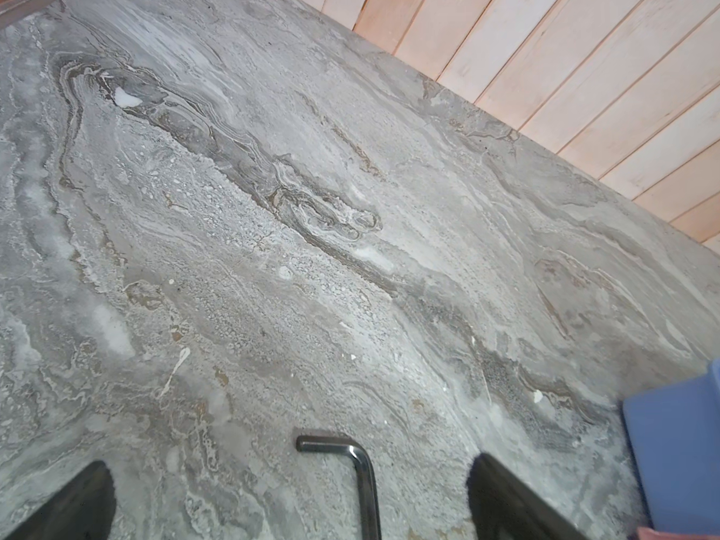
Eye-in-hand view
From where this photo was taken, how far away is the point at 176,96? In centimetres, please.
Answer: 28.2 centimetres.
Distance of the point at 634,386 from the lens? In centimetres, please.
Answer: 38.3 centimetres.
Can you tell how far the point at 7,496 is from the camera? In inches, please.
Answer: 5.0 inches.
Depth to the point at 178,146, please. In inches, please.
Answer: 10.2 inches.
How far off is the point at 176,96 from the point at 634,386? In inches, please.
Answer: 18.6 inches.
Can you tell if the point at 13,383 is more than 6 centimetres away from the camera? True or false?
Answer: True.
